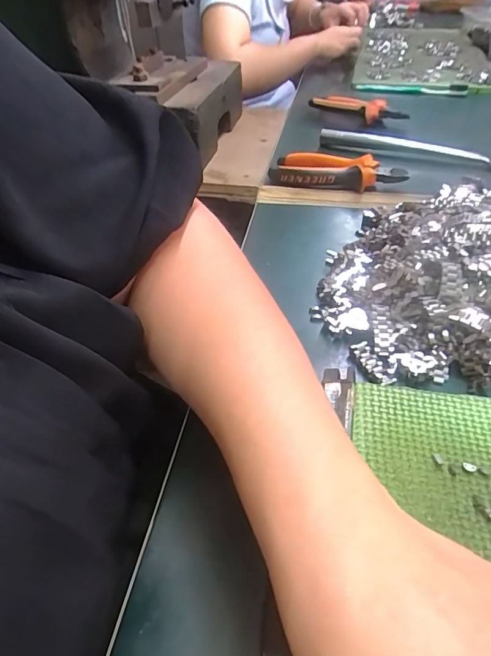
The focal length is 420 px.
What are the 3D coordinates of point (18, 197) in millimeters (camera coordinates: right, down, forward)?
(-95, -54, 173)

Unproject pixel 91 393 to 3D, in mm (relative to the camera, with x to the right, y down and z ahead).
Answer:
(-62, 26, 167)

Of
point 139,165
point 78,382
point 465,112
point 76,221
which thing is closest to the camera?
point 78,382

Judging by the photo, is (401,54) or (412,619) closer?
(412,619)

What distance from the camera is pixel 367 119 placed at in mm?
650

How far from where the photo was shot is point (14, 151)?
0.171 metres

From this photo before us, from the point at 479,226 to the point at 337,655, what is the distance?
0.324 m

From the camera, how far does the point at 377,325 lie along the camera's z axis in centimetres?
29.4

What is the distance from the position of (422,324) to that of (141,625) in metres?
0.237

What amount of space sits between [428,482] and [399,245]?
20.2 cm

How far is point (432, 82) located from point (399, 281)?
2.216ft

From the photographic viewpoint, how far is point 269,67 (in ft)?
3.135

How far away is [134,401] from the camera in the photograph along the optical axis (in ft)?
0.647

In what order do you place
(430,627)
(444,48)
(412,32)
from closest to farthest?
(430,627) → (444,48) → (412,32)

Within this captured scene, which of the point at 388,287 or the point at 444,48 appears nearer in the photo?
the point at 388,287

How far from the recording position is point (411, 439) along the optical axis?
0.236m

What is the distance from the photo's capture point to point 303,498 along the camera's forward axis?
5.47 inches

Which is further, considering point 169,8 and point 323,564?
point 169,8

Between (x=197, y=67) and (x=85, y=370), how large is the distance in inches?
24.62

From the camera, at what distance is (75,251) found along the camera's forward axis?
0.188 meters

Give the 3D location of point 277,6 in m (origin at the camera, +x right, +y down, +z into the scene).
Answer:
(0.077, -0.788, 1.021)

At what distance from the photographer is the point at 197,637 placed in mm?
182
